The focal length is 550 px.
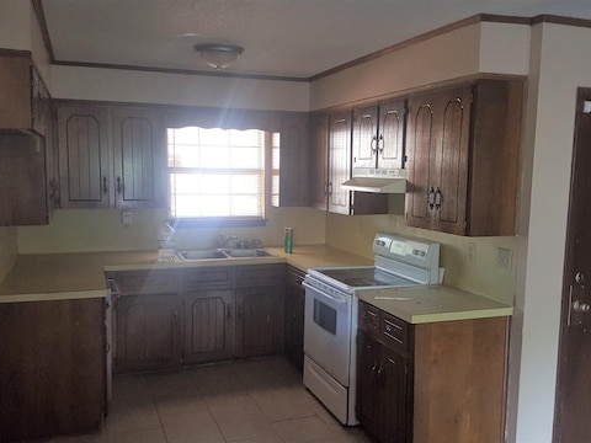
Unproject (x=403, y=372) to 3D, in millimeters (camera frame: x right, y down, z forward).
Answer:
(555, 777, 2855)

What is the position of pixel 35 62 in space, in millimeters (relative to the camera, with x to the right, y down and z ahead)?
(-1221, -748, 2600)

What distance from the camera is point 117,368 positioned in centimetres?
415

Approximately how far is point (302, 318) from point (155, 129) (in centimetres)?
186

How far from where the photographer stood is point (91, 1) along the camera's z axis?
104 inches

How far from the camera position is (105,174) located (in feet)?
14.0

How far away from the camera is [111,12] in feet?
9.24

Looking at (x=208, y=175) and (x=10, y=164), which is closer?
(x=10, y=164)

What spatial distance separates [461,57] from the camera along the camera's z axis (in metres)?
2.84

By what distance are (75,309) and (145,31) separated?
1.64 m

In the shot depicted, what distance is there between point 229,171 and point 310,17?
220 cm

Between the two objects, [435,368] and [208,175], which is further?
[208,175]

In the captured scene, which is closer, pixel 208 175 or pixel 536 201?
pixel 536 201

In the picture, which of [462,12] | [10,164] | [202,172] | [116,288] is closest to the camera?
[462,12]

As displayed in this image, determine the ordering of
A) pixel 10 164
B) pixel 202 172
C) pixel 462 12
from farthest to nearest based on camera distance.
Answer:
1. pixel 202 172
2. pixel 10 164
3. pixel 462 12

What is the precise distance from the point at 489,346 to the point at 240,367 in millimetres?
2110

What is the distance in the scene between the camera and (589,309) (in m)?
2.97

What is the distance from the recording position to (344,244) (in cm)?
482

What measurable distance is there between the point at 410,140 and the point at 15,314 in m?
2.46

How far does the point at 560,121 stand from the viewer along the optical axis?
278 centimetres

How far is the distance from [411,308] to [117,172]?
2.57m

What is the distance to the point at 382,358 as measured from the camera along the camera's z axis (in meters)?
3.04

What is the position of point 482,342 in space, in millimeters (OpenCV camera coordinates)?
(981, 638, 2916)
